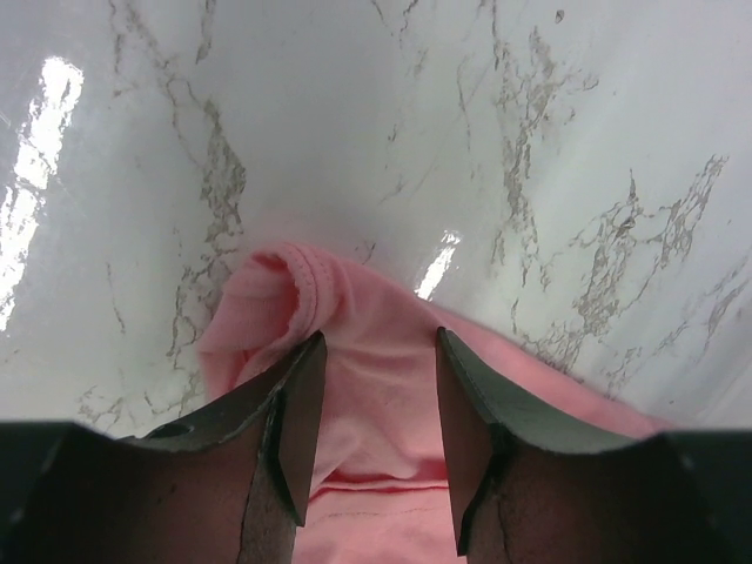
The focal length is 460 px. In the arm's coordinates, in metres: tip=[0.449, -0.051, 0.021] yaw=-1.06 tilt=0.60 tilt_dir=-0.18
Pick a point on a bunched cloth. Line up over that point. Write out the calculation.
Bunched cloth: pixel (382, 323)
Going straight down, the gripper lands at: (377, 341)
Gap right in the picture ≈ 0.002 m
Gap up in the picture ≈ 0.007 m
Picture right, in the arm's axes = (cos(yaw), sin(yaw)) = (cos(-1.06), sin(-1.06)) = (0.489, -0.872)
Picture up, in the arm's axes = (-sin(yaw), cos(yaw)) = (0.872, 0.489)
Move = gap right × picture right + gap up × picture up = 0.002 × (0.489, -0.872) + 0.007 × (0.872, 0.489) = (0.007, 0.002) m
Goal = tip + move = (0.449, -0.051) + (0.007, 0.002) = (0.456, -0.049) m
Length of the move = √(0.007² + 0.002²) = 0.007 m
Lined up to begin with (within 0.02 m)? 0.007 < 0.02, so yes
